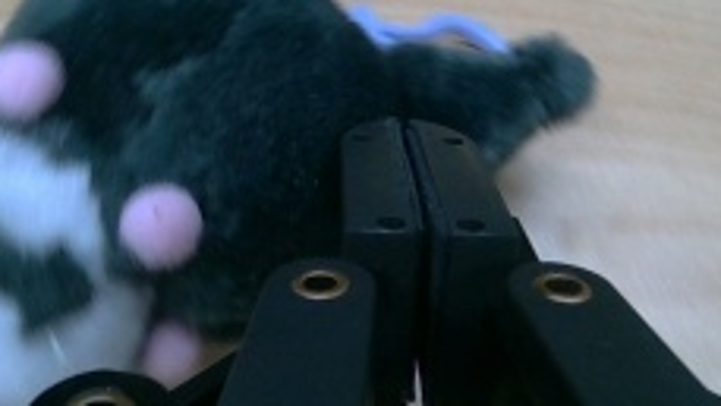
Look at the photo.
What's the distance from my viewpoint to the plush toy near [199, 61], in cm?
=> 10.7
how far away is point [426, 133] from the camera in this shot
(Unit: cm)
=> 9.9
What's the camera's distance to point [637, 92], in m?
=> 0.155
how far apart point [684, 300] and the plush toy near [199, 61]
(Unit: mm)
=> 100
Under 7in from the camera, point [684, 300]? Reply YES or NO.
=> YES.
